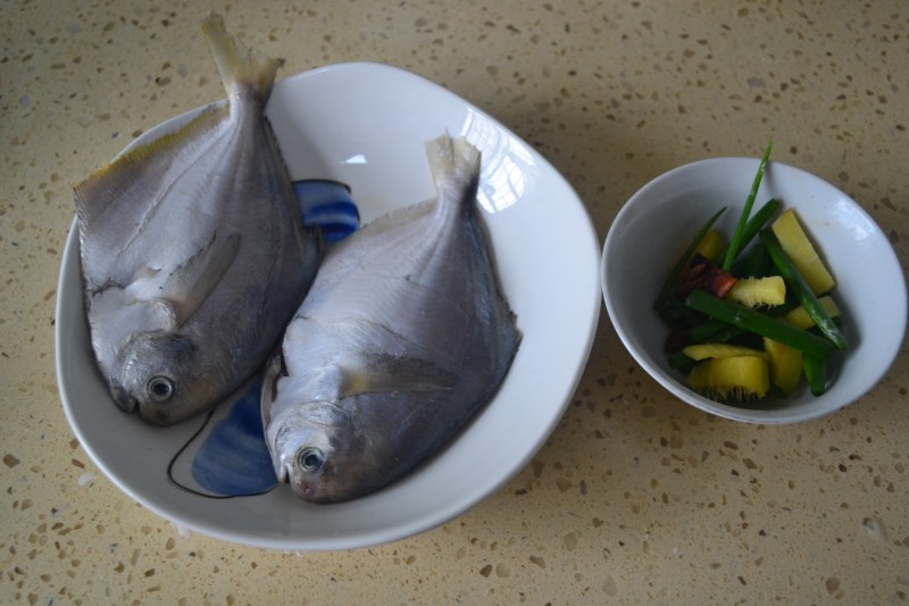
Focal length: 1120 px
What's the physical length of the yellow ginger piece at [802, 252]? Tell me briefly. Roughly 3.4 centimeters.
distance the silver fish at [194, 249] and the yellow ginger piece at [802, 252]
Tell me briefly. 23.4 centimeters or so.
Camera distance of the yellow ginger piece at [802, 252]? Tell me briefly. It's 42.7 centimeters away.
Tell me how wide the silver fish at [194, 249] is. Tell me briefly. 9.4 centimeters, roughly.
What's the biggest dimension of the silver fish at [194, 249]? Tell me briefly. About 15.3 centimeters, I think.
